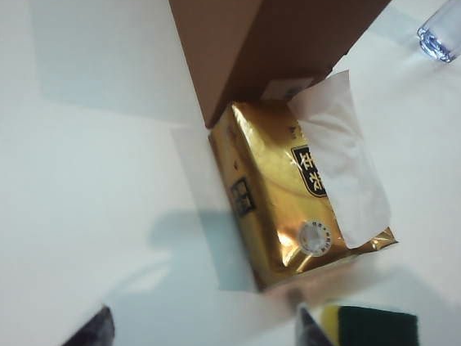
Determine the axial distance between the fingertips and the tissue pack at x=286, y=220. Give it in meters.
0.14 meters

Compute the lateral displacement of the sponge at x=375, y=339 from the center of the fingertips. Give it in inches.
right: 4 inches

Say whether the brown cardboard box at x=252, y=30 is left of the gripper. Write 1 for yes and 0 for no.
0

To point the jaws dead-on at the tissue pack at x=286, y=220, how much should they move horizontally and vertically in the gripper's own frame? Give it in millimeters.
right: 40 millimeters; down: 73 millimeters

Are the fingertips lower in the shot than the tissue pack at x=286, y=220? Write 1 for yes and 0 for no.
1

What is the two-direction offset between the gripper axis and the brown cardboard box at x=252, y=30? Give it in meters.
right: 0.01 meters; up: 0.05 meters

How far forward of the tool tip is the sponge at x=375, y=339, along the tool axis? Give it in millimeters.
116 millimeters

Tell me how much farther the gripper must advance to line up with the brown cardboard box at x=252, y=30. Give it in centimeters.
17 centimeters

